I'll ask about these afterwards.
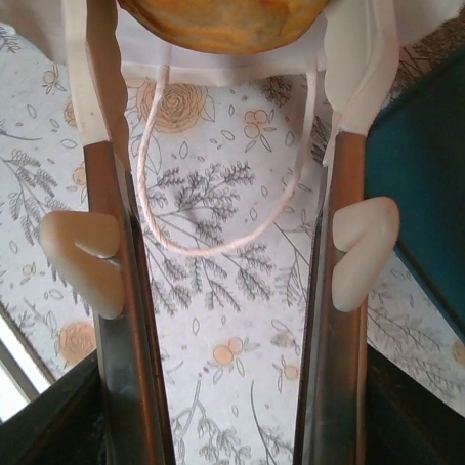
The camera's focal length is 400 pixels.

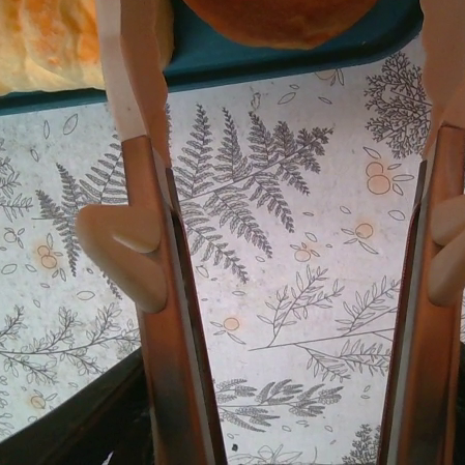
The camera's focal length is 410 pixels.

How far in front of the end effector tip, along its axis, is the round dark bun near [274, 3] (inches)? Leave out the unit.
3.5

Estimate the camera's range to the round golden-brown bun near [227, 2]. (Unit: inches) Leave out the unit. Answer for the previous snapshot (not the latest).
4.0

